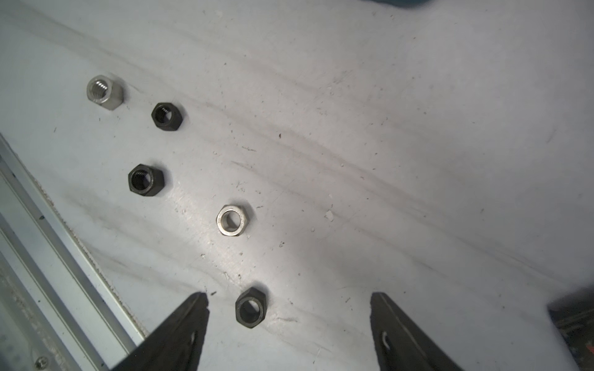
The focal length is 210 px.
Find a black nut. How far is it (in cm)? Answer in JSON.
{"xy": [251, 306], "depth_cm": 16.9}
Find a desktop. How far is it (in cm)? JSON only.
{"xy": [385, 161], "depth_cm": 18.0}
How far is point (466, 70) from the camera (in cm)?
18.4
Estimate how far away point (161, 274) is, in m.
0.18
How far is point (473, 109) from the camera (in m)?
0.18
